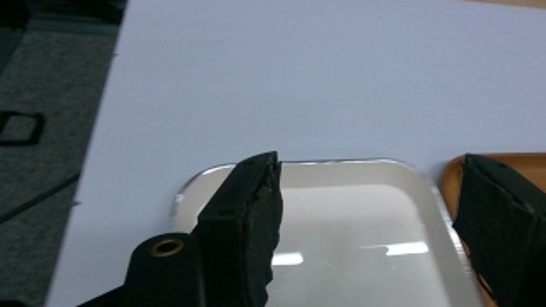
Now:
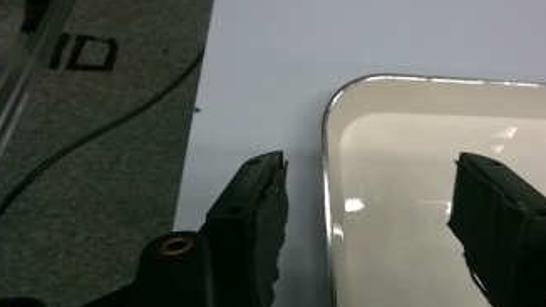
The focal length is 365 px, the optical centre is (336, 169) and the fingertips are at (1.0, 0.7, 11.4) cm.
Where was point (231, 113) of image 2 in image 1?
[109, 204]
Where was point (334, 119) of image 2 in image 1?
[184, 208]
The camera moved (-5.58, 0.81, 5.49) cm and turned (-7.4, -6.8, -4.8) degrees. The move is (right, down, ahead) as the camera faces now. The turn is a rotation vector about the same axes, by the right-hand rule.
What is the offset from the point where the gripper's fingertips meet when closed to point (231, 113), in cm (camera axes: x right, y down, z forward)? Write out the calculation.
Match in image 1: (109, 204)
Lens distortion: small
Without the rotation = (109, 204) rotated by (7.4, 6.8, 4.8) degrees = (165, 140)
Shift in x = 165 − 231 = -66 px
Pixels from centre = 165 − 336 = -171 px
Depth = (focal length × move right − pixels from centre × move ahead) ÷ shift = (365 × (-5.58) − (-171) × 5.49) ÷ (-66) = (-2036.7 − (-938.79)) ÷ (-66) = -1097.91 ÷ (-66) = 16.6 cm
Right of the camera = (x − centre x) × depth ÷ focal length = (231 − 336) × 16.6 ÷ 365 = -4.8 cm
Down from the camera = (y − centre y) × depth ÷ focal length = (113 − 169) × 16.6 ÷ 365 = -2.5 cm
Offset = (right, down, depth) − fingertips = (-4.8, -2.5, 16.6) − (1.0, 0.7, 11.4) = (-5.8, -3.2, 5.2) cm
Between the fingers? no
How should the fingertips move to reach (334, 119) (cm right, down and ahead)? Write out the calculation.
Match in image 1: (184, 208)
Lens distortion: small
Without the rotation = (184, 208) rotated by (7.4, 6.8, 4.8) degrees = (232, 150)
Shift in x = 232 − 334 = -102 px
Pixels from centre = 232 − 336 = -104 px
Depth = (focal length × move right − pixels from centre × move ahead) ÷ shift = (365 × (-5.58) − (-104) × 5.49) ÷ (-102) = (-2036.7 − (-570.96)) ÷ (-102) = -1465.74 ÷ (-102) = 14.4 cm
Right of the camera = (x − centre x) × depth ÷ focal length = (334 − 336) × 14.4 ÷ 365 = -0.1 cm
Down from the camera = (y − centre y) × depth ÷ focal length = (119 − 169) × 14.4 ÷ 365 = -2.0 cm
Offset = (right, down, depth) − fingertips = (-0.1, -2.0, 14.4) − (1.0, 0.7, 11.4) = (-1.1, -2.7, 3.0) cm
Between the fingers? no
